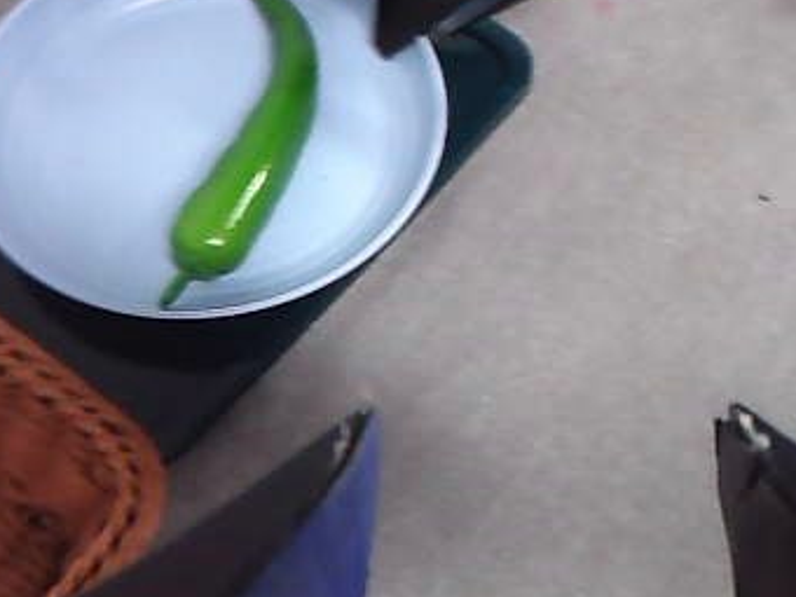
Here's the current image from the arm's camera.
Question: If the left and right halves of the photo were swapped, would the pepper at pixel (249, 148) end up in the right half?
Answer: Yes.

Question: Which side of the image, right or left, is nearer to the pepper at pixel (249, 148)?
Answer: Left.

Question: Which half of the picture (left or right) would you mask so that the part of the plate at pixel (69, 108) disappears?
Answer: Left.

Question: Which way should the plate at pixel (69, 108) be pushed to move it toward the middle of the photo, left or right?
Answer: Right.

